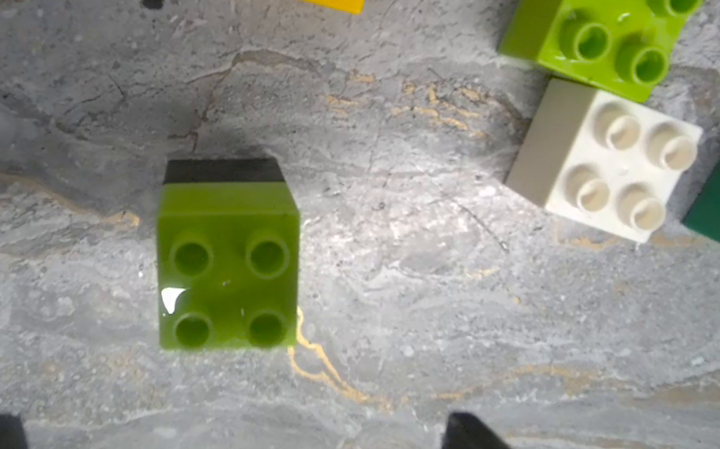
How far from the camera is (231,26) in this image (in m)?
0.134

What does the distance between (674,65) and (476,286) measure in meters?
0.082

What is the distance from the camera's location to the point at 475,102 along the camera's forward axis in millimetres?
162

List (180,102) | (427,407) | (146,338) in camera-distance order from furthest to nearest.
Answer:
(427,407)
(146,338)
(180,102)

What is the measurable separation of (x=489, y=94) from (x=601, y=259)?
6.5cm

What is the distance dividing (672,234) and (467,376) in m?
0.076

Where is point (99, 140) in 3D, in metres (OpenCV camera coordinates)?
(-0.071, -0.021, 0.134)

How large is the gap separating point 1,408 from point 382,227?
0.424ft

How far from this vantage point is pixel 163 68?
0.436 feet

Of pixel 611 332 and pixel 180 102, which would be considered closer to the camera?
pixel 180 102

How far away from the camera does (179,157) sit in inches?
5.61

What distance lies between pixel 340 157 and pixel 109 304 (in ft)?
0.264

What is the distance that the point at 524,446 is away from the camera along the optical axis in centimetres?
21.1

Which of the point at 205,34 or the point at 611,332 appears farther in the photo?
the point at 611,332

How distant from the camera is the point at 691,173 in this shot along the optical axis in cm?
19.0

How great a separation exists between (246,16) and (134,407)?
0.390 ft

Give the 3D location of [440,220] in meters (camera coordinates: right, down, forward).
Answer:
(0.022, -0.002, 0.172)

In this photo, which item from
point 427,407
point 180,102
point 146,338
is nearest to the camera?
point 180,102

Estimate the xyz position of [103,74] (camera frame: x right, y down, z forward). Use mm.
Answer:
(-68, -37, 129)

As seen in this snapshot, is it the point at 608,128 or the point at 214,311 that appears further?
the point at 608,128

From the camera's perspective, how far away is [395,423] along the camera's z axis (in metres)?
0.194

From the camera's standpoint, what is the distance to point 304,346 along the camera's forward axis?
17.5 cm

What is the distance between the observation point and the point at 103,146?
0.135 metres
